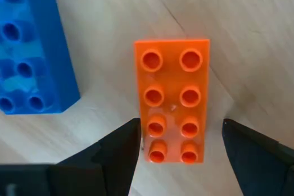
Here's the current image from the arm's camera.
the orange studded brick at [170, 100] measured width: 3 centimetres
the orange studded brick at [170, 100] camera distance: 9 centimetres
